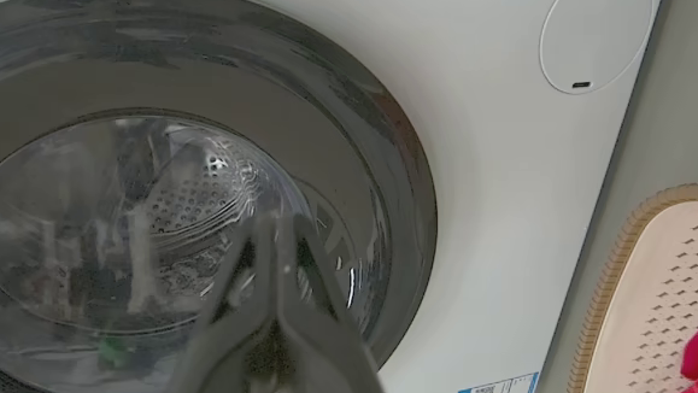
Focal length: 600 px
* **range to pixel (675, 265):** 39.9 cm
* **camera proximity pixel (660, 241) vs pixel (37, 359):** pixel (660, 241)
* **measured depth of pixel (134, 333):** 53.4 cm
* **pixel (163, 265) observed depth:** 51.3 cm
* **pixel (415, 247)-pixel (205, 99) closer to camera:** pixel (205, 99)
